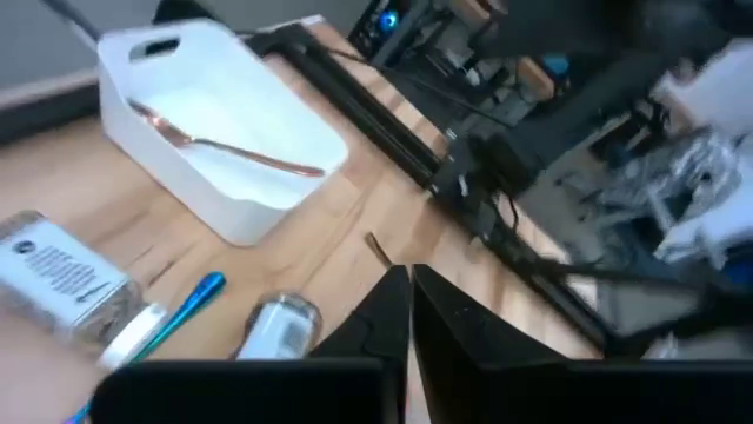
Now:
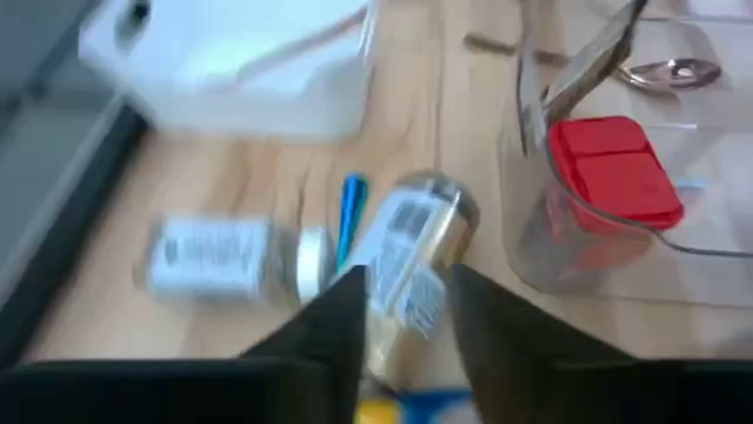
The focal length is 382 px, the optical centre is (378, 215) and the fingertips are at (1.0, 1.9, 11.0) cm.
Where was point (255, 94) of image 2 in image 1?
[194, 168]
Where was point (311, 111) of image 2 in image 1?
[226, 210]
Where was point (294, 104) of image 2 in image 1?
[218, 198]
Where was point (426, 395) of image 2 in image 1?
out of view
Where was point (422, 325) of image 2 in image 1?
out of view
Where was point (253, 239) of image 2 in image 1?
[108, 279]
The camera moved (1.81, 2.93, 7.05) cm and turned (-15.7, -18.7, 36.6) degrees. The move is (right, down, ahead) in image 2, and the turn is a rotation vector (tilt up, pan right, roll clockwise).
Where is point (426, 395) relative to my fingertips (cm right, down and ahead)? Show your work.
In image 1: out of view, so can't triangulate
Depth by eye ≈ 21.0 cm
Right of the camera = (x - centre x) * depth / focal length = (426 - 378) * 21.0 / 382 = 2.6 cm
Down from the camera = (y - centre y) * depth / focal length = (395 - 215) * 21.0 / 382 = 9.9 cm
Offset = (right, down, depth) - fingertips = (2.6, 9.9, 21.0) - (1.0, 1.9, 11.0) = (1.6, 8.0, 10.0) cm
Between the fingers? no
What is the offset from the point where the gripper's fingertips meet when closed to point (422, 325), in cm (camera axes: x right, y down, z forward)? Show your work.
In image 1: out of view, so can't triangulate
Depth by eye ≈ 18.8 cm
Right of the camera = (x - centre x) * depth / focal length = (422 - 378) * 18.8 / 382 = 2.2 cm
Down from the camera = (y - centre y) * depth / focal length = (325 - 215) * 18.8 / 382 = 5.4 cm
Offset = (right, down, depth) - fingertips = (2.2, 5.4, 18.8) - (1.0, 1.9, 11.0) = (1.2, 3.5, 7.8) cm
Between the fingers? no
